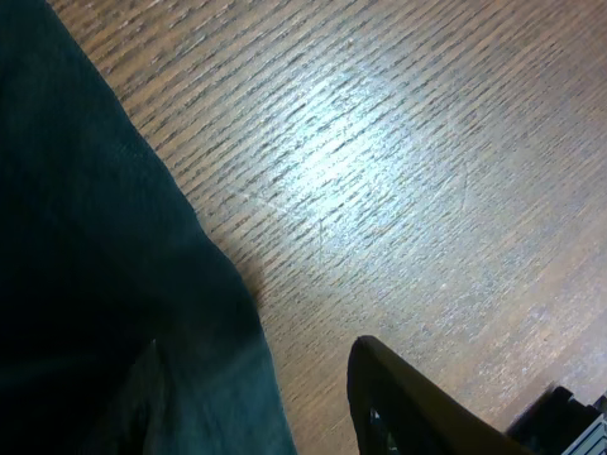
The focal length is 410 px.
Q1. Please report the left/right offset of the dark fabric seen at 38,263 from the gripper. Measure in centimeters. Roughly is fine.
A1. left by 4 centimeters

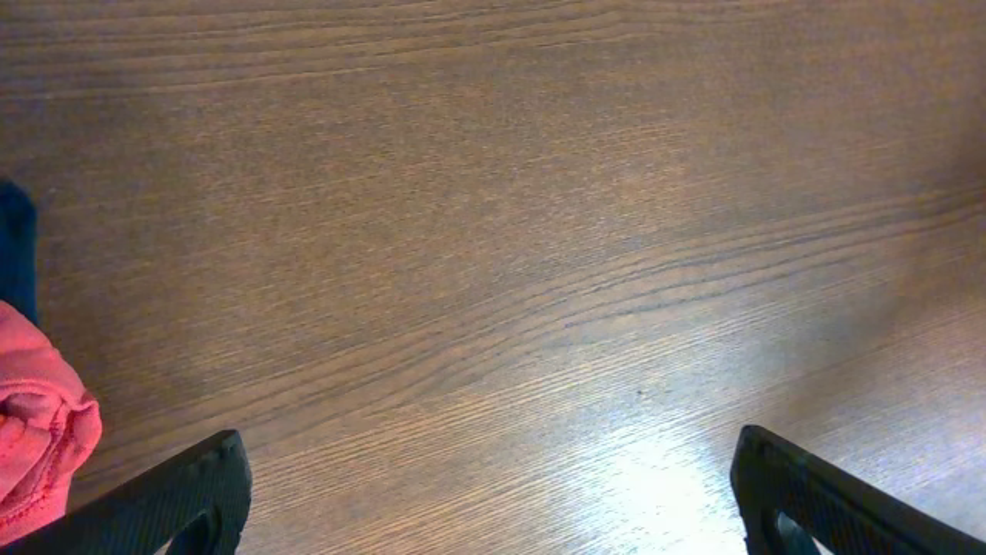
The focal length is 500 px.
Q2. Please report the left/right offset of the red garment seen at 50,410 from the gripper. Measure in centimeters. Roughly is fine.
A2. left by 15 centimeters

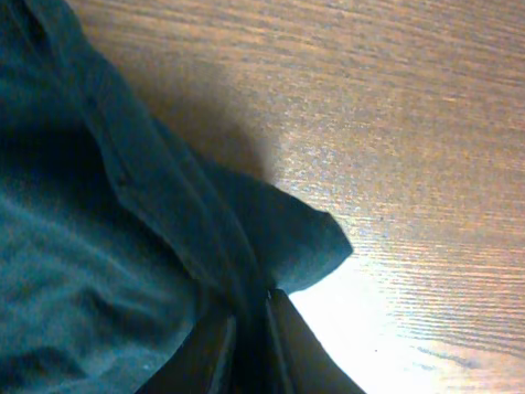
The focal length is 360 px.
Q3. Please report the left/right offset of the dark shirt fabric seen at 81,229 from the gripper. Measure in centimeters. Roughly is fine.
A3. left by 7 centimeters

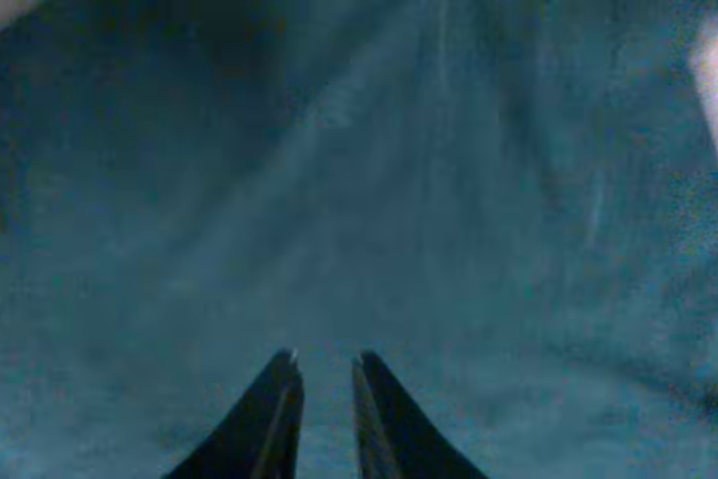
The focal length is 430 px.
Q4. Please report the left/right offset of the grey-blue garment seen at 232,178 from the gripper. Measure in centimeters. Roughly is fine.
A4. left by 4 centimeters

